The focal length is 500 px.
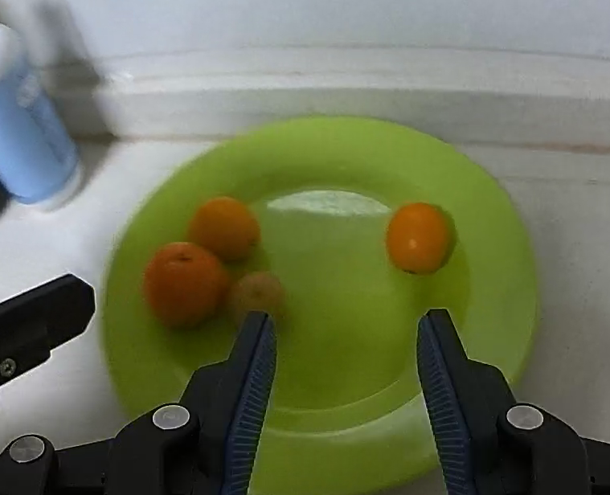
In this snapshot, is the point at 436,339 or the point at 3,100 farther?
the point at 3,100

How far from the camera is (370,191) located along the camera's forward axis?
28.0 cm

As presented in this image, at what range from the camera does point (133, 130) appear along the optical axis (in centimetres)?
34.9

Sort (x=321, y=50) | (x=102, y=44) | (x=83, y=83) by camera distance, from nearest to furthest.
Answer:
(x=321, y=50)
(x=102, y=44)
(x=83, y=83)

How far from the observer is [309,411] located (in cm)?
21.3

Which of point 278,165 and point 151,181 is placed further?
point 151,181

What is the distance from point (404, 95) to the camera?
281mm

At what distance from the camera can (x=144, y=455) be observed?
0.072 meters

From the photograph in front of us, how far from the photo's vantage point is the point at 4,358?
0.330 ft

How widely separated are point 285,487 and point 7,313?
12.8 centimetres

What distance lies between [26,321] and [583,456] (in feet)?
0.406

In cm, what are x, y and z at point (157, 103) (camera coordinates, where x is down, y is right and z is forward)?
(-9.7, -10.4, 32.2)

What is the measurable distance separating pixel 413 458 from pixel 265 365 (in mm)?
106

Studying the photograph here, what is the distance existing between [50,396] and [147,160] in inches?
6.98

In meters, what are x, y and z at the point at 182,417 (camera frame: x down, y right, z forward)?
(0.030, -0.022, 0.083)

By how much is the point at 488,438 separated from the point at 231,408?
0.046m

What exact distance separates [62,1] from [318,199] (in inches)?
8.72

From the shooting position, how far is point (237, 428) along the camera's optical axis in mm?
84

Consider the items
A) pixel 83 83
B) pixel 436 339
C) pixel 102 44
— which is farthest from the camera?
pixel 83 83

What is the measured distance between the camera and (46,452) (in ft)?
0.234

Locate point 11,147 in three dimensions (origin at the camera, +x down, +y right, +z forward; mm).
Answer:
(-57, -186, 269)

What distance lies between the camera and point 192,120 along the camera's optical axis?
1.084ft

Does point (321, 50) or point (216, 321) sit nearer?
point (216, 321)
